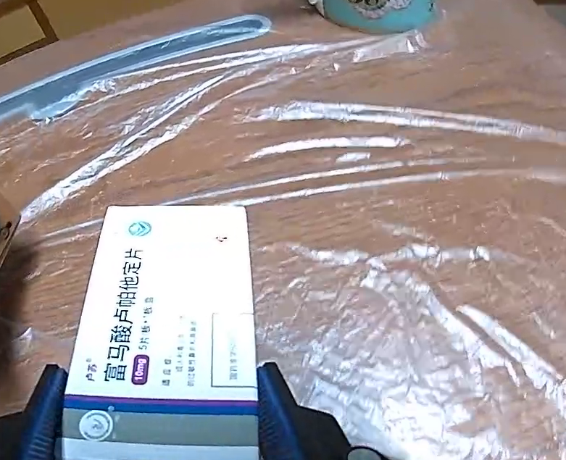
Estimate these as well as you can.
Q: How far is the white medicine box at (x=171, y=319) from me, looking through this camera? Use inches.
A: Somewhere near 4.5 inches.
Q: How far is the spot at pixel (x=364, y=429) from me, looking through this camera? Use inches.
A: Somewhere near 5.0 inches.
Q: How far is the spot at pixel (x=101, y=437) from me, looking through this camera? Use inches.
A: Somewhere near 3.6 inches.
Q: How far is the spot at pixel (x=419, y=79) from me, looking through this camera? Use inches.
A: Somewhere near 8.5 inches.
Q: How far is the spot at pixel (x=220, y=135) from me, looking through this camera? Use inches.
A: Somewhere near 7.9 inches.
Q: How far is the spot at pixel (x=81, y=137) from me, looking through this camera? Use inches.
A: Somewhere near 8.3 inches.
